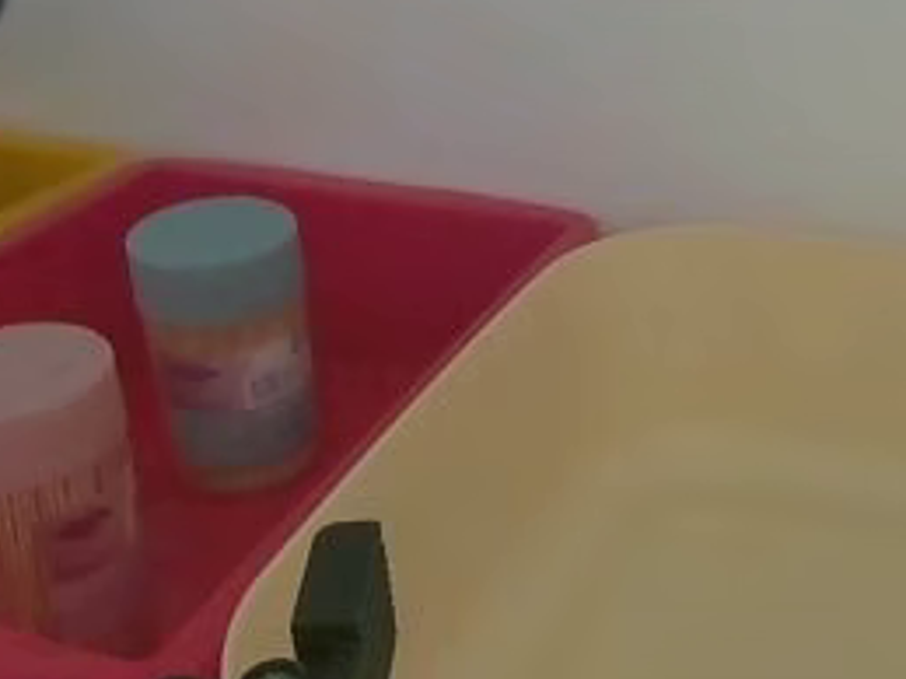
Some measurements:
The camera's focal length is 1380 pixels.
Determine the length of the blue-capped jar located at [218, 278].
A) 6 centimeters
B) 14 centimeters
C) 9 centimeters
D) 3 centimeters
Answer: C
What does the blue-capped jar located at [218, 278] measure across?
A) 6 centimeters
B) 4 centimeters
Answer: B
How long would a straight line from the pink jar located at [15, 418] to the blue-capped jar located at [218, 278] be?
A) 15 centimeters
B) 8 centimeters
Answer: B
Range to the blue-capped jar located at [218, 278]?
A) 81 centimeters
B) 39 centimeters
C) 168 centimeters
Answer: B
